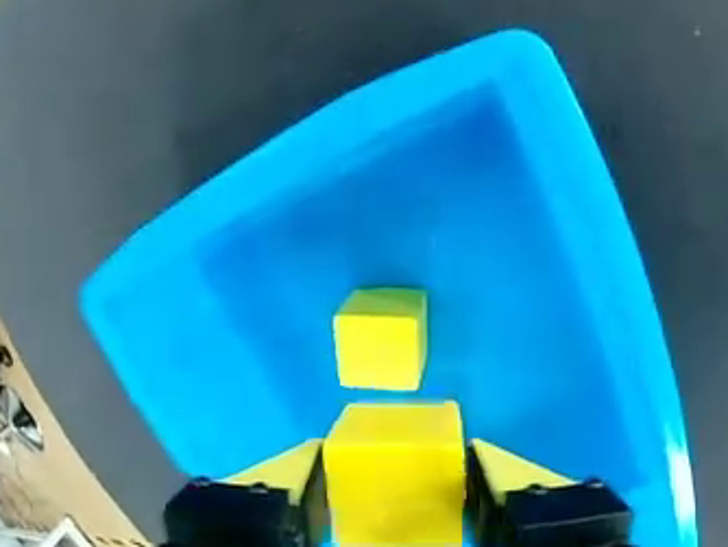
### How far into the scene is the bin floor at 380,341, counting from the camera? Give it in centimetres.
Roughly 15.4 centimetres.

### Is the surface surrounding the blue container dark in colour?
Yes, the surface surrounding it is dark grey.

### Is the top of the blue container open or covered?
Open

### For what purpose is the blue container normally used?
Holding or storing items

